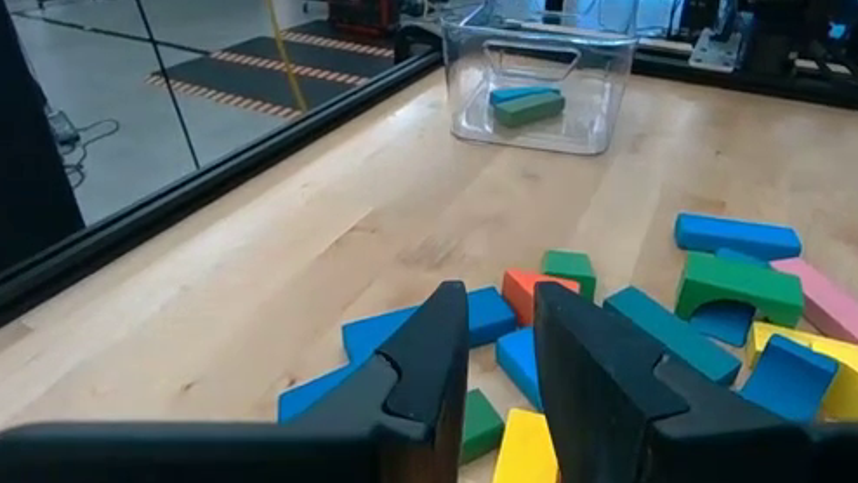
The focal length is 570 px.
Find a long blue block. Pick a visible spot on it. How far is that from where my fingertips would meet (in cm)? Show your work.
Where the fingertips would meet: at (494, 316), depth ≈ 11.0 cm
Long blue block: at (633, 304), depth ≈ 31.1 cm
Forward = object depth - fingertip depth = 31.1 - 11.0 = 20.1 cm
Right of the fingertips ≈ 9.5 cm
Down from the fingertips ≈ 2.9 cm
Total distance = √(forward² + right² + down²) = √(20.1² + 9.5² + 2.9²) = 22.4 cm
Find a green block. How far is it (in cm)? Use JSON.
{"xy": [718, 278], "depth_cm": 30.8}
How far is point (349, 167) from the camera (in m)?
0.471
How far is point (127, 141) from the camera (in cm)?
241.9
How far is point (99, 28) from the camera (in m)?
3.801
